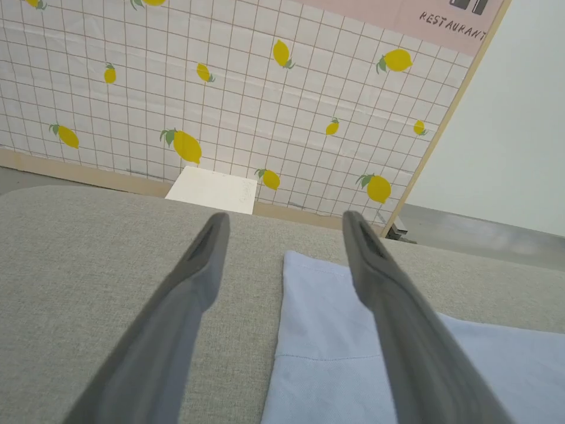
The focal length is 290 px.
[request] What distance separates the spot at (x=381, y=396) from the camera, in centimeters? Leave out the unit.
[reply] 21.1
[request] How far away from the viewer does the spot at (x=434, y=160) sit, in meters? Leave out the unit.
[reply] 1.045
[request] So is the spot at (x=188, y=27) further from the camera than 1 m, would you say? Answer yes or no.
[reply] No.
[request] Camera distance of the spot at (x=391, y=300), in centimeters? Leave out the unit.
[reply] 7.2
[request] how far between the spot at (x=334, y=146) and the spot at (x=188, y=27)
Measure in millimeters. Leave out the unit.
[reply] 476
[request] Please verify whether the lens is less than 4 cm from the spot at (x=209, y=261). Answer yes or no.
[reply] No.
